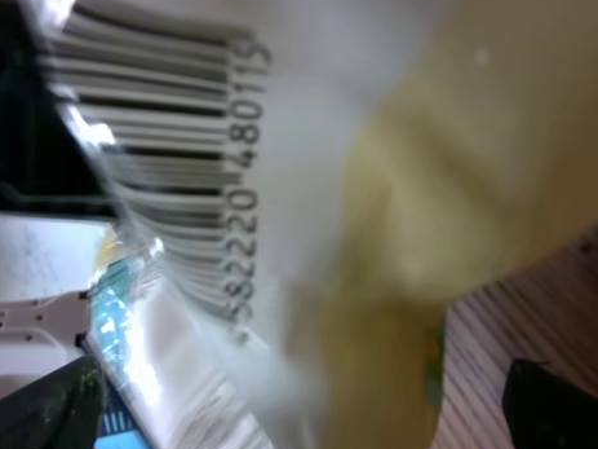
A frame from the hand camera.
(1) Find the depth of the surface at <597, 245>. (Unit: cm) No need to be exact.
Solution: 10 centimeters
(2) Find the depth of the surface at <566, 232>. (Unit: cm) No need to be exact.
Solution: 11 centimeters
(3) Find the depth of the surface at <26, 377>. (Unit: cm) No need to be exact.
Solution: 35 centimeters
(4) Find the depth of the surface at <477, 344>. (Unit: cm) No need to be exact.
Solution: 15 centimeters
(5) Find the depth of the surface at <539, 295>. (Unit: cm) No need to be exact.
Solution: 12 centimeters
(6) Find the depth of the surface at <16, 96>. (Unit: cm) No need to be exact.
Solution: 12 centimeters
